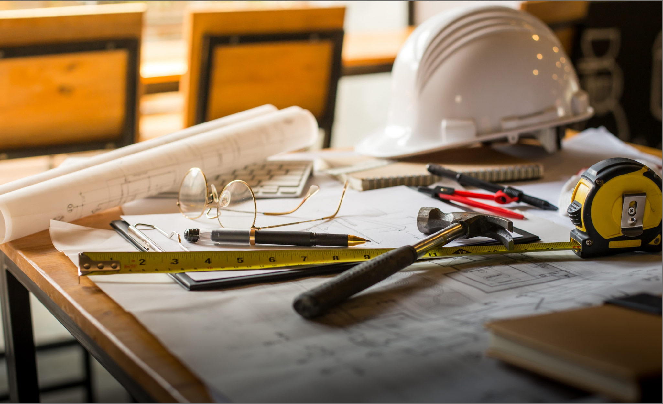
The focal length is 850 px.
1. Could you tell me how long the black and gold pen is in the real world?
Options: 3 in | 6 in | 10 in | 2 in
6 in
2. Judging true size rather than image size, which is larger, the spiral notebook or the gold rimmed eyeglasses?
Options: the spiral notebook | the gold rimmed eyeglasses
the spiral notebook
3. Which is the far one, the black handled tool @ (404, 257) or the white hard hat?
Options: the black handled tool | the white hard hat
the white hard hat
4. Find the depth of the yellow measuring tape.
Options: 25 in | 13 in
25 in
